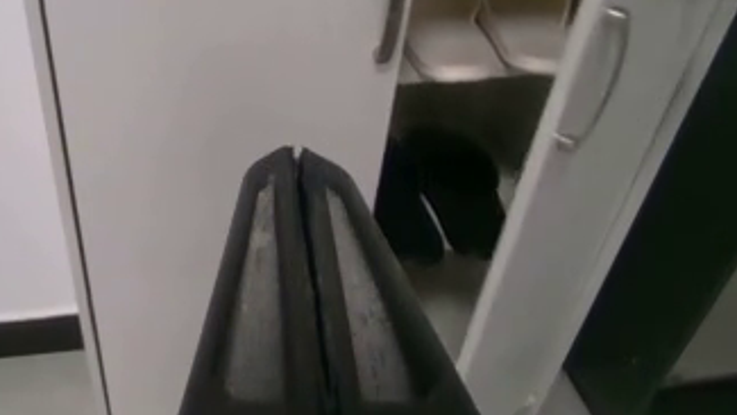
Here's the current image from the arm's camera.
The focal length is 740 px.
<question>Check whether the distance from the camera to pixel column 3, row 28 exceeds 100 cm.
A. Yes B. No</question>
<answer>B. No</answer>
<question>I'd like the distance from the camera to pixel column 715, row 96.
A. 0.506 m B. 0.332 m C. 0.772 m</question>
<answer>C. 0.772 m</answer>
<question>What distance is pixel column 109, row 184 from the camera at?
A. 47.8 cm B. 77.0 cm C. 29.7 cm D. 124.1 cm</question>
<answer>A. 47.8 cm</answer>
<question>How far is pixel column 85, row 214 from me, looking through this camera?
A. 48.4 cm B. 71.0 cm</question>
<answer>A. 48.4 cm</answer>
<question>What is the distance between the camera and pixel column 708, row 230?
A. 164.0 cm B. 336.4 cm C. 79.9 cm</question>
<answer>C. 79.9 cm</answer>
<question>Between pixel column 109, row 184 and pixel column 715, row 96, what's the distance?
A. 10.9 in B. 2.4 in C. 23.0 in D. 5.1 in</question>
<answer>C. 23.0 in</answer>
